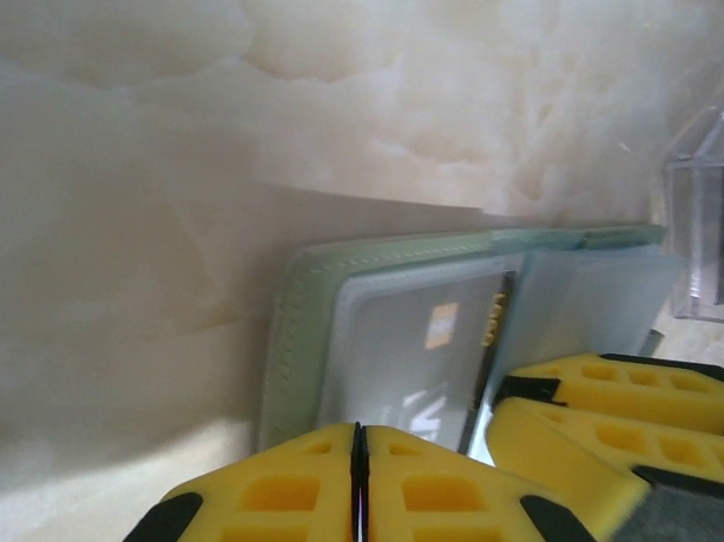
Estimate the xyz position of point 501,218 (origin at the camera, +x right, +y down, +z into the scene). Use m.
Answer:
(0.036, -0.013, 0.120)

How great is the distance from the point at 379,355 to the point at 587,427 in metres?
0.055

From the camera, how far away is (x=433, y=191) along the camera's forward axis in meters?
0.103

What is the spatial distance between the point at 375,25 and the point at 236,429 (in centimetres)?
8.2

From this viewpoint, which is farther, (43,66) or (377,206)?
(377,206)

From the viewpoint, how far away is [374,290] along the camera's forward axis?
3.54 inches

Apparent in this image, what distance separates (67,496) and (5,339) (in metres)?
0.033

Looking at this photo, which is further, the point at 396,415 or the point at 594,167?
the point at 594,167

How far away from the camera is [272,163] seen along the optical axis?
0.258 feet

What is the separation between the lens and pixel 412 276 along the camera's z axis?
9.5cm

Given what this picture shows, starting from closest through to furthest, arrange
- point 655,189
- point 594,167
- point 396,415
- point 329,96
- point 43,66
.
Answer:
point 43,66, point 329,96, point 396,415, point 594,167, point 655,189

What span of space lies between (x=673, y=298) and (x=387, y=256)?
0.188 meters

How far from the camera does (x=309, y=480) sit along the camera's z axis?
0.070 m

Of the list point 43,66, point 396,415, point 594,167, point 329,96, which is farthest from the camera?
point 594,167

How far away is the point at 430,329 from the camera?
0.352 feet

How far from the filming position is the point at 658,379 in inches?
5.24

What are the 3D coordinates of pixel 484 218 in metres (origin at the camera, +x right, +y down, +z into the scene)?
(0.030, -0.013, 0.116)

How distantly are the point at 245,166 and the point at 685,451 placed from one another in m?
0.112

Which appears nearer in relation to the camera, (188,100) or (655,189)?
(188,100)

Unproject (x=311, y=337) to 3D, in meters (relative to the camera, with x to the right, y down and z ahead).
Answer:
(-0.009, 0.012, 0.085)

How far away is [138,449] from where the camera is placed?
0.085 m

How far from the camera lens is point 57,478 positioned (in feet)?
0.256

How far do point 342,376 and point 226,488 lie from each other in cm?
3.4
